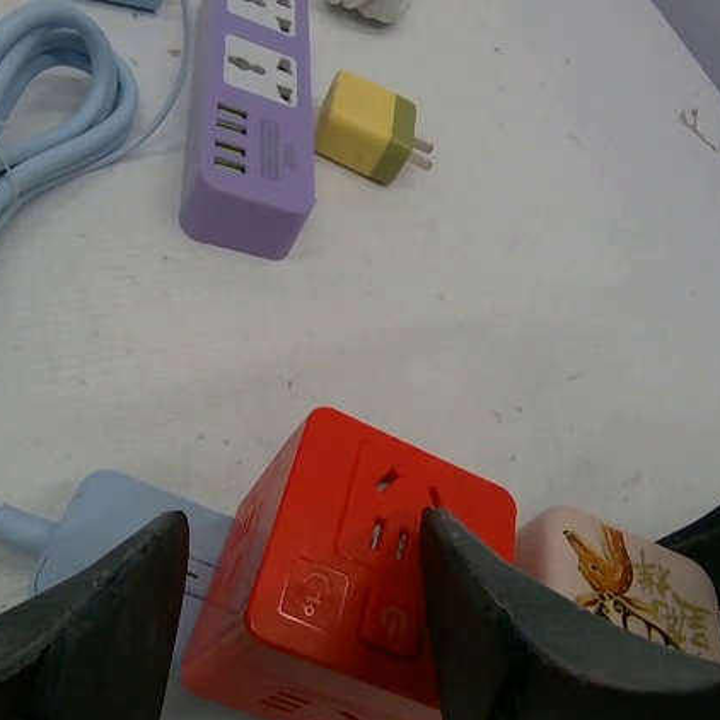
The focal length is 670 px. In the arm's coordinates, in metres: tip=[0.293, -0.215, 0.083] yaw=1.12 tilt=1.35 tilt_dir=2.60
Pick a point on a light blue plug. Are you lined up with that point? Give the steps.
Light blue plug: at (118, 521)
Where the gripper would land, going straight down: (305, 524)
Error right in the picture ≈ -0.036 m
Error up in the picture ≈ 0.015 m
Picture right, in the arm's axes = (cos(yaw), sin(yaw)) = (cos(1.12), sin(1.12)) = (0.436, 0.900)
Picture up, in the arm's axes = (-sin(yaw), cos(yaw)) = (-0.900, 0.436)
Move = error right × picture right + error up × picture up = -0.036 × (0.436, 0.900) + 0.015 × (-0.900, 0.436) = (-0.029, -0.026) m
Goal = tip + move = (0.293, -0.215) + (-0.029, -0.026) = (0.264, -0.241) m
Distance to move = √((-0.029)² + (-0.026)²) = 0.039 m
Lined up (within 0.02 m)? 0.039 ≥ 0.02, so no
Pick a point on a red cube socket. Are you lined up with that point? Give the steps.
Red cube socket: at (357, 598)
Where the gripper would land, going straight down: (305, 524)
Error right in the picture ≈ 0.008 m
Error up in the picture ≈ -0.017 m
Picture right, in the arm's axes = (cos(yaw), sin(yaw)) = (cos(1.12), sin(1.12)) = (0.436, 0.900)
Picture up, in the arm's axes = (-sin(yaw), cos(yaw)) = (-0.900, 0.436)
Move = error right × picture right + error up × picture up = 0.008 × (0.436, 0.900) + (-0.017) × (-0.900, 0.436) = (0.019, 0.000) m
Goal = tip + move = (0.293, -0.215) + (0.019, 0.000) = (0.312, -0.215) m
Distance to move = √(0.019² + 0.000²) = 0.019 m
Lined up (within 0.02 m)? 0.019 < 0.02, so yes
